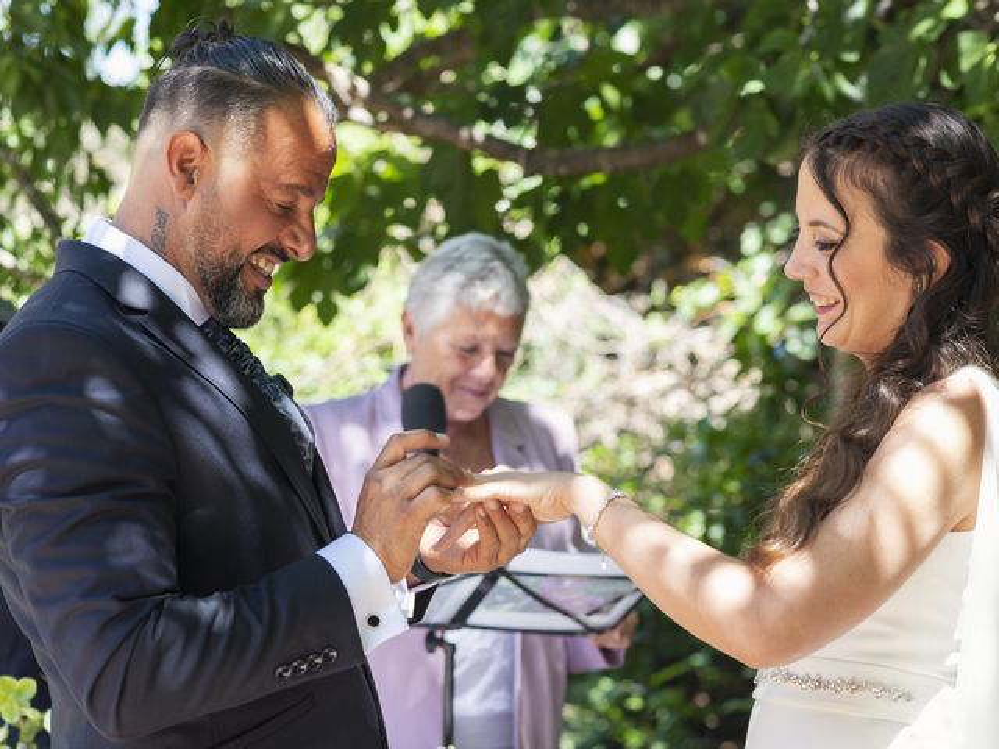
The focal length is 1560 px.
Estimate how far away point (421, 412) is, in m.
3.564
